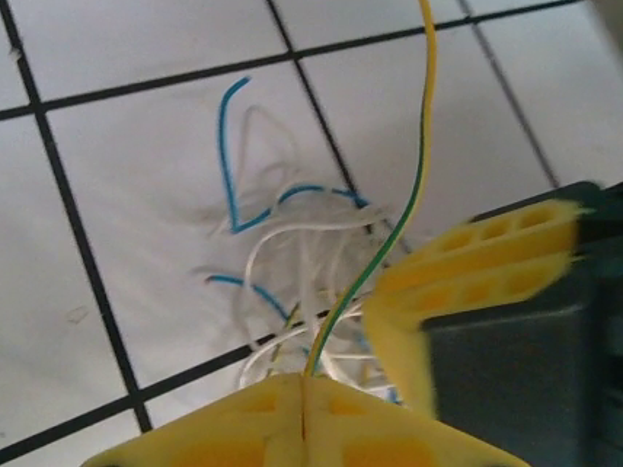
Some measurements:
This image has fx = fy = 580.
What is the Euclidean distance between the spot at pixel 77,77 and the spot at pixel 382,313, in cm? Round it.
Answer:
I get 13 centimetres.
How far from the camera would you say the spot at pixel 5,53 is, in cm? Round it.
Answer:
Somewhere near 19 centimetres.
how far away is the spot at pixel 77,77 from the camera in this shot
Answer in cm. Round it.
Answer:
I'd say 19 centimetres.
What distance separates the spot at pixel 345,341 from the camera, in cm? Round it.
Answer:
The depth is 21 centimetres.
